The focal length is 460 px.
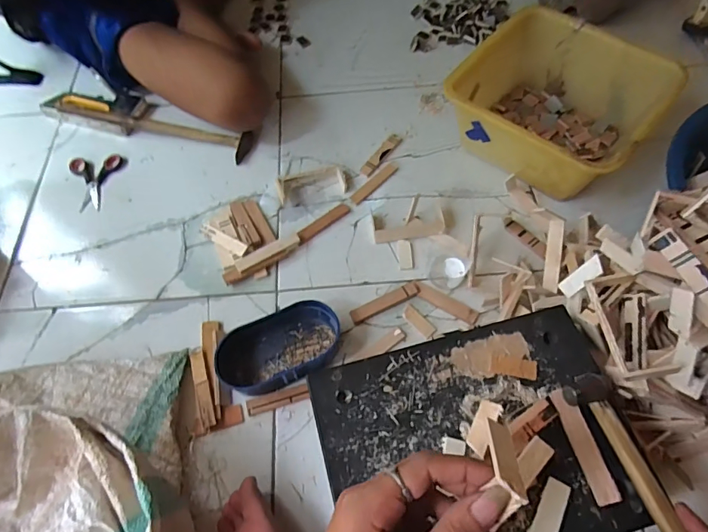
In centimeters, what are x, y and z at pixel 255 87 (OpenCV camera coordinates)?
(-15.5, -28.0, 72.1)

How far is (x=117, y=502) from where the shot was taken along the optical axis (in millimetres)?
414

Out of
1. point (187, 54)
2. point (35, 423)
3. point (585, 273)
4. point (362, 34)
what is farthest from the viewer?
point (362, 34)

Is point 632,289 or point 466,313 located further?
point 466,313

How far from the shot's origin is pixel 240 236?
674 mm

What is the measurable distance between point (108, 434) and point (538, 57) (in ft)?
2.648

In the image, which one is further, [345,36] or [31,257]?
[345,36]

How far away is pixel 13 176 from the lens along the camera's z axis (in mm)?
760

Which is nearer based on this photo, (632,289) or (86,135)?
(632,289)

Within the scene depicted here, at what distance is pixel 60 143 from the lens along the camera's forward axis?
0.786 metres

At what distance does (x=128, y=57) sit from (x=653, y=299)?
80.6 centimetres

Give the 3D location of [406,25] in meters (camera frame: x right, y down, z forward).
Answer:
(0.101, -0.462, 0.883)

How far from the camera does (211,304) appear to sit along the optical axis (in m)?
0.636

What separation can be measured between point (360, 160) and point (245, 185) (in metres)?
0.190

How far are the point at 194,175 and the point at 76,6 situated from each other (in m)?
0.328

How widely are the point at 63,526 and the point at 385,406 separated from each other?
301 mm

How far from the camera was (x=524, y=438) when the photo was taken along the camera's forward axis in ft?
1.346

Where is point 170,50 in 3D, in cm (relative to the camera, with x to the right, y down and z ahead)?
(-27.5, -32.4, 69.1)

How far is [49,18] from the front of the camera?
0.747 m

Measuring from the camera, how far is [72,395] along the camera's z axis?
1.822ft

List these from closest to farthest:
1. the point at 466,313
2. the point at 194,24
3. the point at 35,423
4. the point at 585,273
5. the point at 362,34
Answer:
1. the point at 35,423
2. the point at 585,273
3. the point at 466,313
4. the point at 194,24
5. the point at 362,34

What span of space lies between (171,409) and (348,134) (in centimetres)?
50.1

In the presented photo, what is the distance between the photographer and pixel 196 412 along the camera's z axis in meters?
0.558
